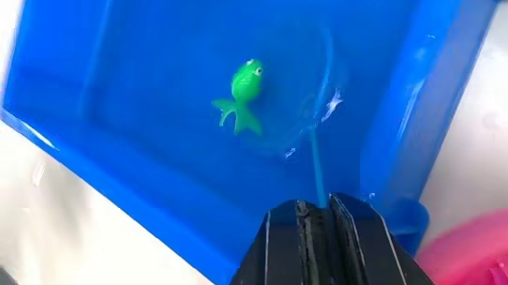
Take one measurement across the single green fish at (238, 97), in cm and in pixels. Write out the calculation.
Real size ≈ 3.2 cm
Edge pixels: (237, 133), (239, 68)
Size in the image = √((239 − 237)² + (133 − 68)²) = 65 px
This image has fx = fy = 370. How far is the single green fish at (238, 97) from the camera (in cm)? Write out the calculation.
Distance = focal length × real size ÷ size in the image = 370 × 3.2 ÷ 65 = 18.2 cm
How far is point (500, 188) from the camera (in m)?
0.147
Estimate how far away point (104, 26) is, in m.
0.246
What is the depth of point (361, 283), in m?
0.062
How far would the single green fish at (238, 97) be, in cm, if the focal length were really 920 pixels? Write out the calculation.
Distance = focal length × real size ÷ size in the image = 920 × 3.2 ÷ 65 = 45.3 cm
